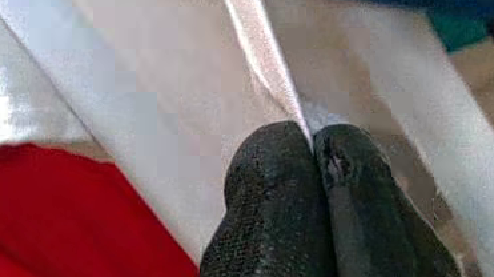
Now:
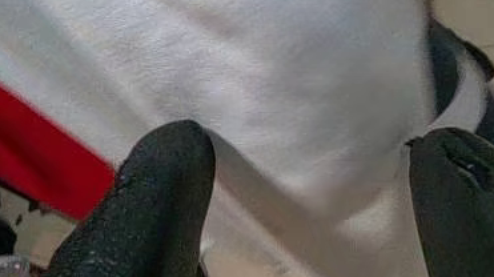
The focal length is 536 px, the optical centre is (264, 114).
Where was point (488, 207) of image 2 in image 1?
on the gripper
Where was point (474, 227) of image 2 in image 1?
on the gripper
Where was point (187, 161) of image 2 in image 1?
on the gripper
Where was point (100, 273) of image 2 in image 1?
on the gripper
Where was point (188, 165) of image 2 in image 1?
on the gripper
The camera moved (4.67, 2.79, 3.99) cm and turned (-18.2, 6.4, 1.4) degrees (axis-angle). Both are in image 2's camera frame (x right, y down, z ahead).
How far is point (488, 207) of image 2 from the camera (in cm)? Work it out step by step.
Match in image 1: it moves with the camera, so can't triangulate
Depth by eye ≈ 7.1 cm
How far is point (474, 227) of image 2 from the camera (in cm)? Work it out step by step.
Match in image 1: it moves with the camera, so can't triangulate
Depth by eye ≈ 7.1 cm
